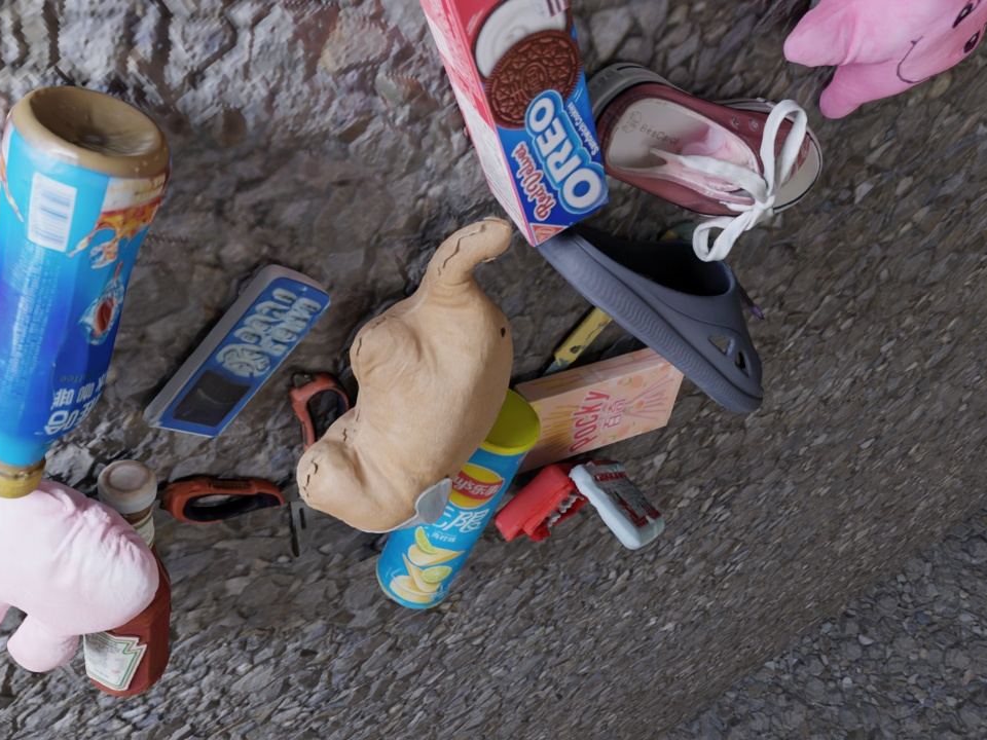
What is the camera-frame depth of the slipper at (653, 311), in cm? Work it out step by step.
Opposite edges: (553, 236), (762, 401)
True size parallel to the image plane ≈ 18.6 cm
Apparent size = sqrt((762 - 553)^2 + (401 - 236)^2) = 266 px
Focal length ≈ 940 px
Depth = focal length * true size / apparent size = 940 * 18.6 / 266 = 65.7 cm
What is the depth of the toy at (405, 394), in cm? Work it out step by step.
Opposite edges: (496, 217), (357, 529)
True size parallel to the image plane ≈ 22.2 cm
Apparent size = sqrt((496 - 357)^2 + (529 - 217)^2) = 342 px
Depth = focal length * true size / apparent size = 940 * 22.2 / 342 = 61.0 cm
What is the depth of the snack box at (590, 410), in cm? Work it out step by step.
Opposite edges: (520, 470), (682, 375)
True size parallel to the image plane ≈ 15.7 cm
Apparent size = sqrt((682 - 520)^2 + (470 - 375)^2) = 188 px
Depth = focal length * true size / apparent size = 940 * 15.7 / 188 = 78.5 cm
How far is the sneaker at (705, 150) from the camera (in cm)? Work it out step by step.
Opposite edges: (601, 157), (822, 157)
True size parallel to the image plane ≈ 14.2 cm
Apparent size = 822 - 601 = 221 px
Depth = focal length * true size / apparent size = 940 * 14.2 / 221 = 60.4 cm
